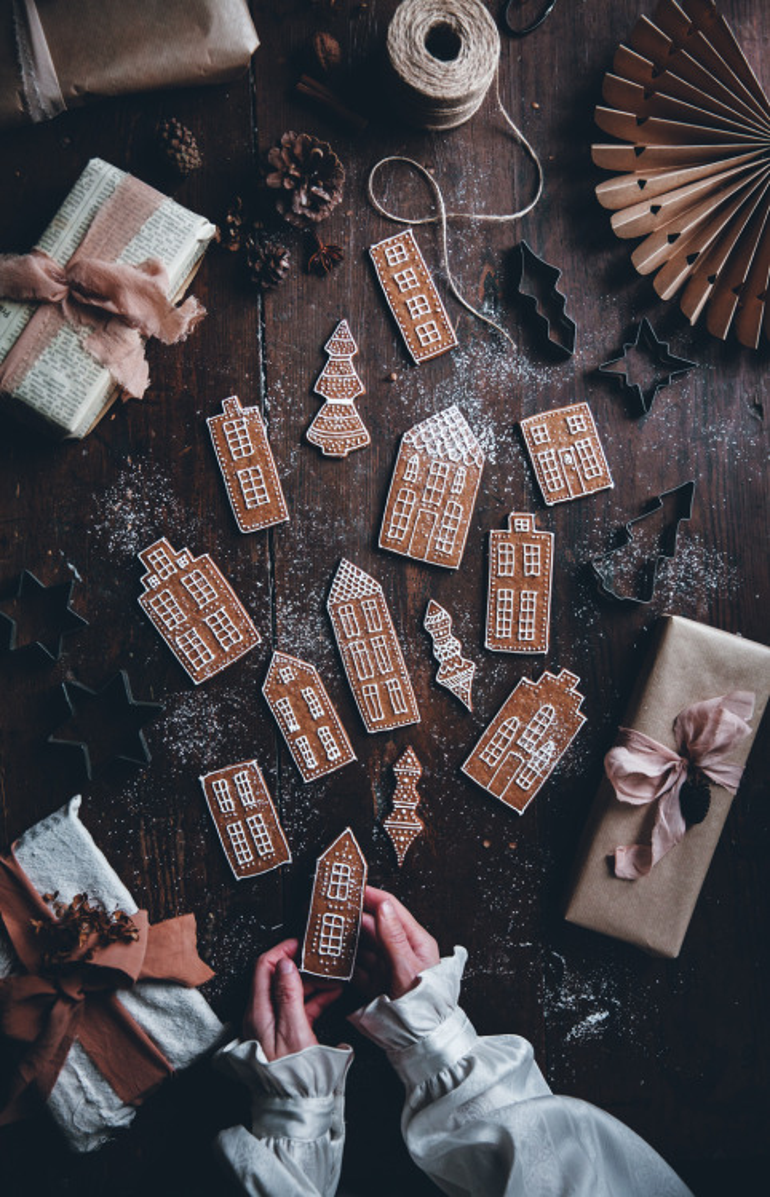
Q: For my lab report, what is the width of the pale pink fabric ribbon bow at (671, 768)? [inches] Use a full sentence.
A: A gripper closing on the pale pink fabric ribbon bow at (671, 768) needs an opening of about 3 in.
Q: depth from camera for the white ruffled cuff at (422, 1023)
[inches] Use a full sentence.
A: Measured from the camera, the white ruffled cuff at (422, 1023) is 24 in away.
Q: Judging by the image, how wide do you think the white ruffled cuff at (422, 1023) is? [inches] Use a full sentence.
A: The span of the white ruffled cuff at (422, 1023) from edge to edge is 3 in.
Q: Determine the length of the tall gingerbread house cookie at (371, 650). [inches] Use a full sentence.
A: The longest side of the tall gingerbread house cookie at (371, 650) is approximately 4 in.
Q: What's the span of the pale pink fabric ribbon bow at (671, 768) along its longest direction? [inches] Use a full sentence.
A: The physical length of the pale pink fabric ribbon bow at (671, 768) comes to roughly 5 in.
